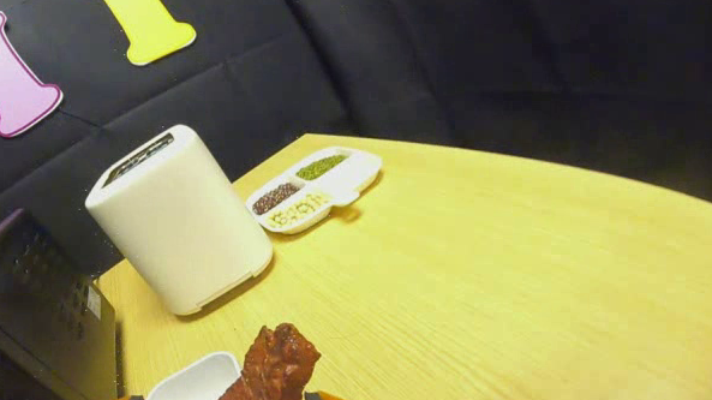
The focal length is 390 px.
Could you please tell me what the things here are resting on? A light wooden tabletop
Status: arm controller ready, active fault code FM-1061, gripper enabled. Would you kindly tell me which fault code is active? The active fault code is FM-1061.
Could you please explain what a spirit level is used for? A spirit level is used to check whether a surface is perfectly horizontal or vertical.
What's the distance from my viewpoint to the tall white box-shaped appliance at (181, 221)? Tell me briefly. Looks like 29.6 centimetres.
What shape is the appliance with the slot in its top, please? Box-shaped with rounded corners
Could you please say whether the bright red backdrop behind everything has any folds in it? The backdrop is black, with folds
